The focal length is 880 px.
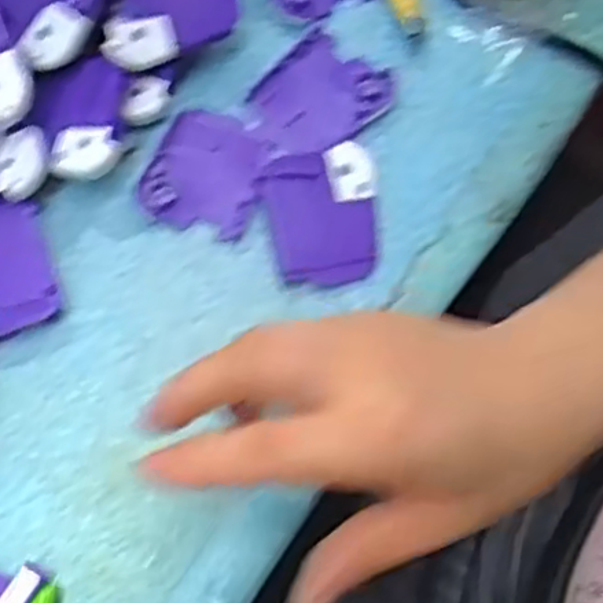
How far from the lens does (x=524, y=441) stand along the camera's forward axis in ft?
0.978

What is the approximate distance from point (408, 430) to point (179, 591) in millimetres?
131

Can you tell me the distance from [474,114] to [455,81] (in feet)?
0.061

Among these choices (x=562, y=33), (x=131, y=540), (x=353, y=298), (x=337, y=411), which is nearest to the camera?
(x=337, y=411)

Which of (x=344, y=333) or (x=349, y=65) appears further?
(x=349, y=65)

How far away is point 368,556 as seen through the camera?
30.6 cm

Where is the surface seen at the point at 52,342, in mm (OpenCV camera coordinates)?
(-108, 18, 375)

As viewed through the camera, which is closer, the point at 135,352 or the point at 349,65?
the point at 135,352

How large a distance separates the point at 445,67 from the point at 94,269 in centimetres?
19.0

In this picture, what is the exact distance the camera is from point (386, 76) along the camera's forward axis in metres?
0.418

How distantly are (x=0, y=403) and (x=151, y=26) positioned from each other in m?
0.178

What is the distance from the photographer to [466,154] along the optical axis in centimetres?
41.6

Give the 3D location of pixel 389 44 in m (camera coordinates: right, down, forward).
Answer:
(0.041, -0.122, 0.423)

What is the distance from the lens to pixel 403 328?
12.52 inches

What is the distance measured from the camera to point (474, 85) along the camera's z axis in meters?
0.424

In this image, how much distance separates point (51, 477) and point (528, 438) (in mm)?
189

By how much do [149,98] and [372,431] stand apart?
0.650ft

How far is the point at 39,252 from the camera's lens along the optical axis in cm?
38.2

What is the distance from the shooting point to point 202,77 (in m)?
0.418

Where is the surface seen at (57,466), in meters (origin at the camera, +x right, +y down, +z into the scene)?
(-0.102, 0.069, 0.361)

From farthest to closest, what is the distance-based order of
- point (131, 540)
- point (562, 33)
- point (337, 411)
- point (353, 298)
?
1. point (562, 33)
2. point (353, 298)
3. point (131, 540)
4. point (337, 411)

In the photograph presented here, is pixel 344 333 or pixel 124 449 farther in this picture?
pixel 124 449

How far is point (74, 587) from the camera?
0.348 metres
